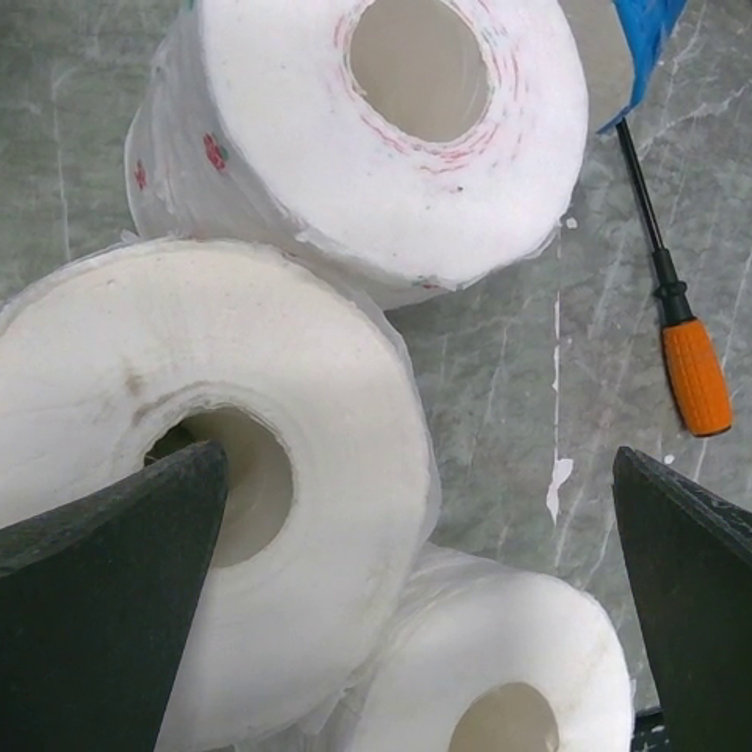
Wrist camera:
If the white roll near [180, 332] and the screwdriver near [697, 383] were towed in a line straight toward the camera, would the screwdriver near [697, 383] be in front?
No.
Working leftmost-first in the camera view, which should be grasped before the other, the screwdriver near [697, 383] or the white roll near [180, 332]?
The white roll.
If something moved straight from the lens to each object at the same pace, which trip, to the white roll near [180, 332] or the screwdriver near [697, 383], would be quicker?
The white roll.
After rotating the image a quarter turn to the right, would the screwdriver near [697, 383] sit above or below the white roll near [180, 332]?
Below.
